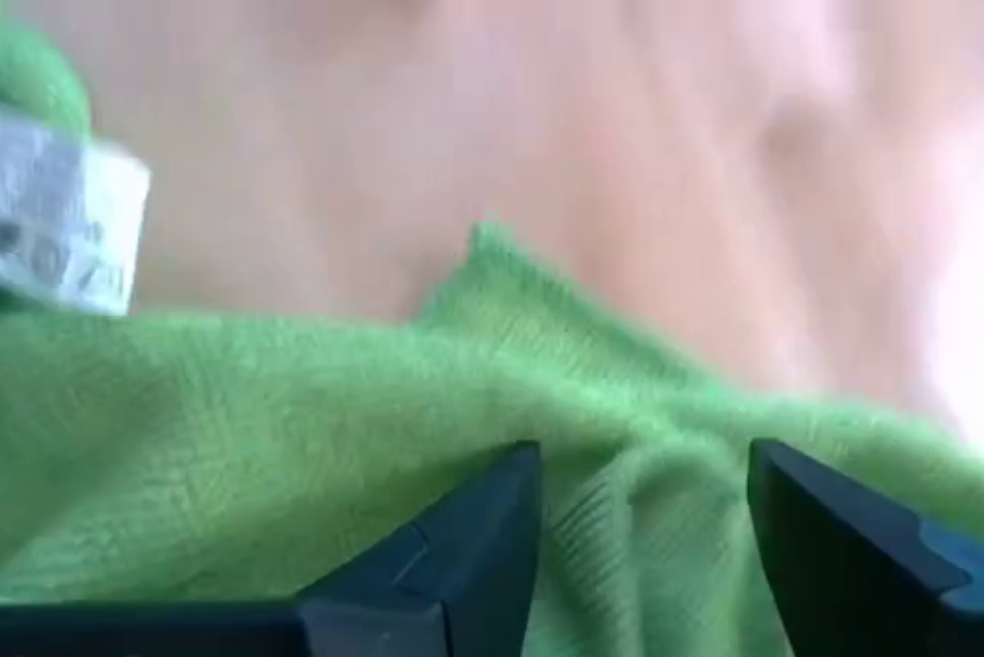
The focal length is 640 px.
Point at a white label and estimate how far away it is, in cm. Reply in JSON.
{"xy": [48, 188], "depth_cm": 9.6}
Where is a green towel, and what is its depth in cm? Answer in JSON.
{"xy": [192, 452], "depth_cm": 9.5}
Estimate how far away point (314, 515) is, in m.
0.103
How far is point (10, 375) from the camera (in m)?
0.093
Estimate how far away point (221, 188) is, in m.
0.116
